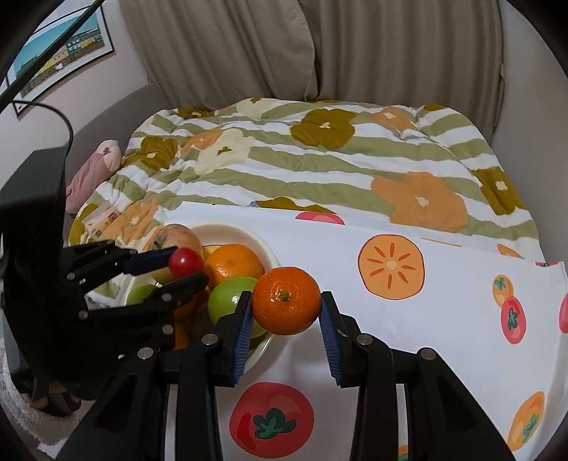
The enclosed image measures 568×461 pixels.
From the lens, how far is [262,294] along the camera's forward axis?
106mm

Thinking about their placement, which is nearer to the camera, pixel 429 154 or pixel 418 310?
pixel 418 310

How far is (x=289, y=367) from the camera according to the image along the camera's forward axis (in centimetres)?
18.0

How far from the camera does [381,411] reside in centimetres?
4.2

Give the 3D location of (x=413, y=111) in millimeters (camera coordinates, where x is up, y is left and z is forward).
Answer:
(646, -638, 789)

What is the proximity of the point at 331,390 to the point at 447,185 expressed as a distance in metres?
0.613

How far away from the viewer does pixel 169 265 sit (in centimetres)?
17.0

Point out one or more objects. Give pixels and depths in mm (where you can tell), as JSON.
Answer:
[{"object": "white cloth", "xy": [444, 320], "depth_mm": 172}, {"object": "tomato", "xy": [185, 261], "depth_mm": 167}, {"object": "striped floral quilt", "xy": [320, 159], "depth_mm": 649}, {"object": "pink soft toy", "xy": [92, 170]}, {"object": "tangerine", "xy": [287, 300], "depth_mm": 101}]

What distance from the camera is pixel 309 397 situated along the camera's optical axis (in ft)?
0.524

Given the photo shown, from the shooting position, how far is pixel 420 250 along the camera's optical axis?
0.225m

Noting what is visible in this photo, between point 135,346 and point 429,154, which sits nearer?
point 135,346

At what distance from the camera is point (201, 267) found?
0.179 meters

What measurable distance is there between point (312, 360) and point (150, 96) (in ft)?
5.308

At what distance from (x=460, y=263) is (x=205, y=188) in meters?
0.714

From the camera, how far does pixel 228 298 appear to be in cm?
15.4

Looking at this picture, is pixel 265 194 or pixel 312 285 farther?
pixel 265 194

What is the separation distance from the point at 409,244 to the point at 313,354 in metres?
0.169

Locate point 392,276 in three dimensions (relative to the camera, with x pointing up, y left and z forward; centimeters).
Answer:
(-3.7, -11.8, 21.5)
